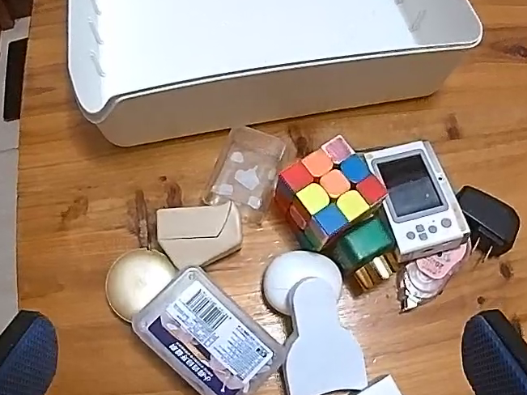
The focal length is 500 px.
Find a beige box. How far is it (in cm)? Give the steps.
Position in the image: (197, 233)
Edge pixels: (155, 240), (242, 232)
Size in pixels = √((242 - 155)² + (240 - 232)²) = 87 px
True size ≈ 6.0 cm
Distance = focal length · true size / size in pixels = 500 · 6.0 / 87 = 34.5 cm
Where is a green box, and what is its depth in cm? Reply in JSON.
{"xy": [363, 255], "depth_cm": 32.0}
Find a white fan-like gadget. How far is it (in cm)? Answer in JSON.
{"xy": [312, 322], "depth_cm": 30.3}
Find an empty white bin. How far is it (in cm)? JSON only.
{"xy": [254, 14], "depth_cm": 44.2}
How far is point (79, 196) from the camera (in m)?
0.366
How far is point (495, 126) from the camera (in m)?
0.408
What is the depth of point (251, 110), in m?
0.367
